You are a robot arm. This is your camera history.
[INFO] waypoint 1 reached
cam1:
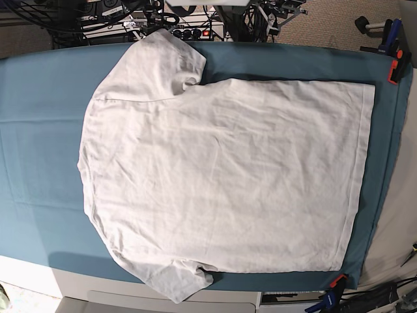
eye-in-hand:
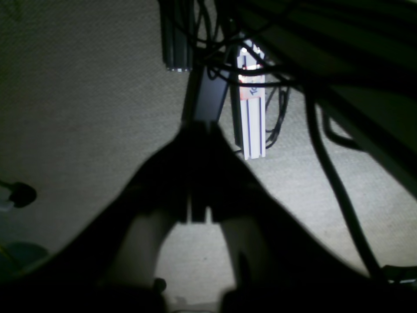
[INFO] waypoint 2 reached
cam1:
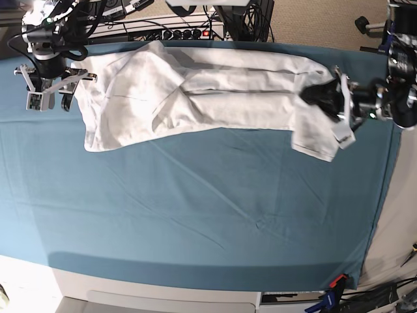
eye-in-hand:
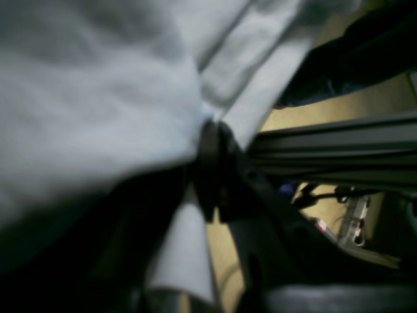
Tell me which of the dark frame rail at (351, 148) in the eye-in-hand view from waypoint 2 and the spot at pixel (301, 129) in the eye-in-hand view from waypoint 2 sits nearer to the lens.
The dark frame rail at (351, 148) in the eye-in-hand view from waypoint 2, I think.
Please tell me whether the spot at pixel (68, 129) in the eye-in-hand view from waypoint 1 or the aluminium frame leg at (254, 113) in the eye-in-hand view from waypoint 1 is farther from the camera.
Looks like the spot at pixel (68, 129) in the eye-in-hand view from waypoint 1.
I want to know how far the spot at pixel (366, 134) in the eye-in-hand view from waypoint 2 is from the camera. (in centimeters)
Around 26.0 cm.
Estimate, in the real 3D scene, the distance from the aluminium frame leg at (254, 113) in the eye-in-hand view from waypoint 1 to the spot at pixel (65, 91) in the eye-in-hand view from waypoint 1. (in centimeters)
Somewhere around 57.0 cm.
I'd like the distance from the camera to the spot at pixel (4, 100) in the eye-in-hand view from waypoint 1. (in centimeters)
The depth is 71.3 cm.
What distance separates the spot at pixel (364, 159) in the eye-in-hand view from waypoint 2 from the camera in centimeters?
I'd estimate 25.1 cm.
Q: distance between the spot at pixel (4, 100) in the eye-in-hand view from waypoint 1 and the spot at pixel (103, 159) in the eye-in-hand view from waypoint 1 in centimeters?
Around 34.7 cm, point to point.
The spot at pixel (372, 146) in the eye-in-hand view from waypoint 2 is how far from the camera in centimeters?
The camera is 24.6 cm from the spot at pixel (372, 146) in the eye-in-hand view from waypoint 2.
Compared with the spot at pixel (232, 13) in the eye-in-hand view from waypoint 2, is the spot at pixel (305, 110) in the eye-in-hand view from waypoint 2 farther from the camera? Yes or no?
yes
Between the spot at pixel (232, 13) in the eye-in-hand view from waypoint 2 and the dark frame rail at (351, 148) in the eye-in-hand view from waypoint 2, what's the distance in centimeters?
approx 18.9 cm
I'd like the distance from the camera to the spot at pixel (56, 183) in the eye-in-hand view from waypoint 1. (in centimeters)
The camera is 91.8 cm from the spot at pixel (56, 183) in the eye-in-hand view from waypoint 1.
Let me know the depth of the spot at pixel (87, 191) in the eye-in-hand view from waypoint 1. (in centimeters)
94.8 cm from the camera.
